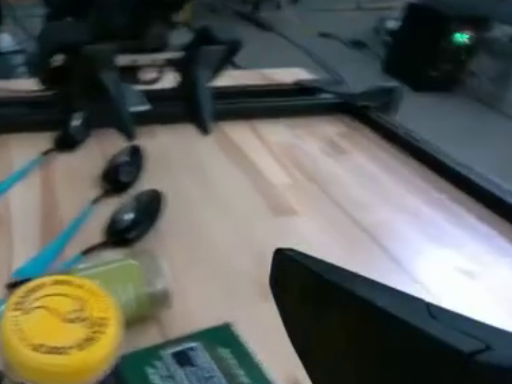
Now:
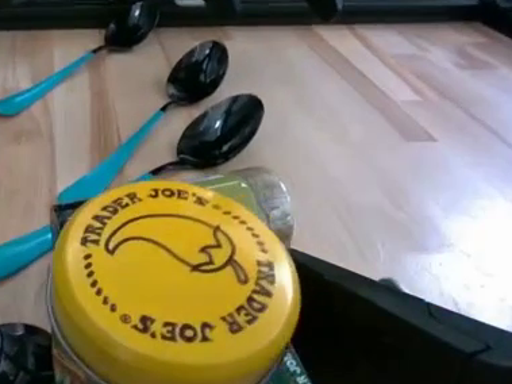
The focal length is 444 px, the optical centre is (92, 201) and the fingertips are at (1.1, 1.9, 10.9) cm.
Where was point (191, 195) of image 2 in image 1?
[74, 283]
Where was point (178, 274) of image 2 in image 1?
[58, 324]
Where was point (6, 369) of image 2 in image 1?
out of view
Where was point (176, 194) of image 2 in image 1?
[66, 282]
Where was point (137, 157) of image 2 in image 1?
[74, 240]
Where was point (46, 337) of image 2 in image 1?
[0, 374]
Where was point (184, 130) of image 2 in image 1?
[110, 217]
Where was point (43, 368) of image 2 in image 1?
out of view
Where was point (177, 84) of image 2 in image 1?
[106, 180]
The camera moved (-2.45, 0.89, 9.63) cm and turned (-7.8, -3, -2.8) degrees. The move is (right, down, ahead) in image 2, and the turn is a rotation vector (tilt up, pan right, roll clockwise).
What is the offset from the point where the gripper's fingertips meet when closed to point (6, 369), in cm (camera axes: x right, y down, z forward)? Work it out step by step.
Match in image 1: out of view, so can't triangulate
Depth by eye ≈ 16.3 cm
Right of the camera = (x - centre x) × depth / focal length = (6 - 92) × 16.3 / 444 = -3.2 cm
Down from the camera = (y - centre y) × depth / focal length = (369 - 201) × 16.3 / 444 = 6.2 cm
From the fingertips = (right, down, depth) - fingertips = (-3.2, 6.2, 16.3) - (1.1, 1.9, 10.9) = (-4.3, 4.3, 5.4) cm
Would closing now pinch that exact spot? no
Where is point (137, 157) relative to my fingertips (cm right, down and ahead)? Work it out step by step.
Match in image 1: (74, 240)
Lens distortion: small
Without the rotation = (74, 240) rotated by (7.8, 3, 2.8) degrees = (97, 179)
Disparity in x = 97 - 137 = -40 px
Pixels from centre = 97 - 92 = 5 px
Depth = (focal length × move right - pixels from centre × move ahead) / disparity = (444 × (-2.45) - 5 × 9.63) / (-40) = (-1087.8 - 48.15) / (-40) = -1135.95 / (-40) = 28.4 cm
Right of the camera = (x - centre x) × depth / focal length = (137 - 92) × 28.4 / 444 = 2.9 cm
Down from the camera = (y - centre y) × depth / focal length = (157 - 201) × 28.4 / 444 = -2.8 cm
From the fingertips = (right, down, depth) - fingertips = (2.9, -2.8, 28.4) - (1.1, 1.9, 10.9) = (1.8, -4.7, 17.5) cm
Would closing now pinch that exact spot? no
